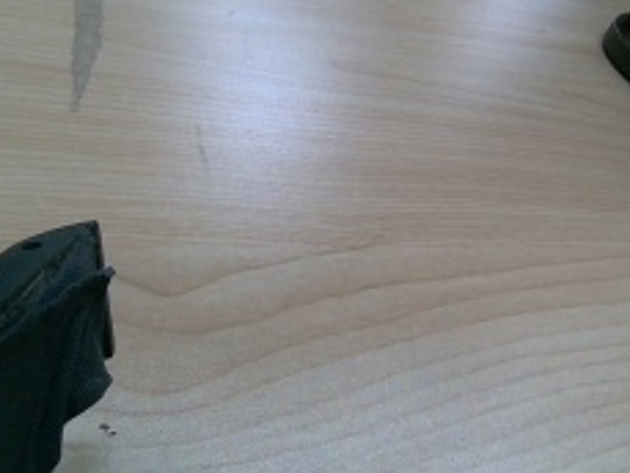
Question: Give me the depth of point x=193, y=108.
Answer: ~19.2 cm

Question: which one is more distant point x=427, y=232 or point x=265, y=369
Answer: point x=427, y=232

Question: From the camera, how far is point x=414, y=20?
Answer: ~28.4 cm

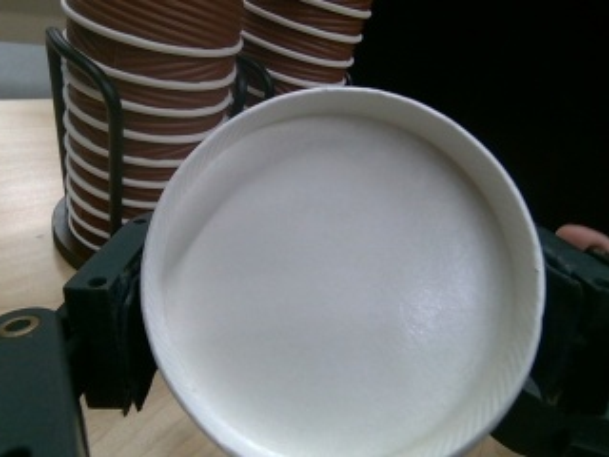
Question: Give me the depth of point x=328, y=337.
Answer: ~8.2 cm

Question: which one is more distant point x=177, y=151 or point x=486, y=178
Answer: point x=177, y=151

Question: From the camera, how far is point x=451, y=347?
Answer: ~7.9 cm

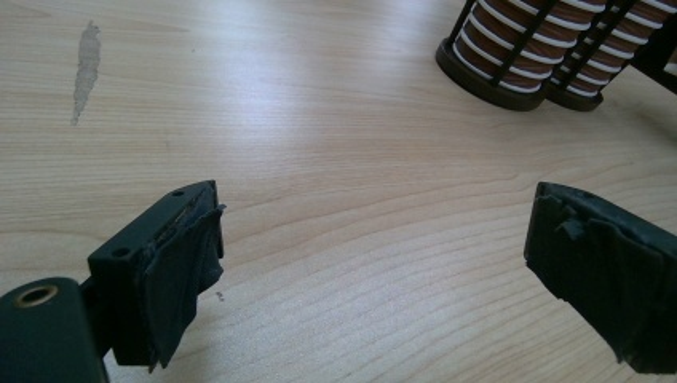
Question: Give me the depth of point x=417, y=173.
Answer: ~19.9 cm

Question: which one is more distant point x=609, y=112 or point x=85, y=122
Answer: point x=609, y=112

Question: From the camera, how far is point x=618, y=350?
Answer: ~6.9 cm

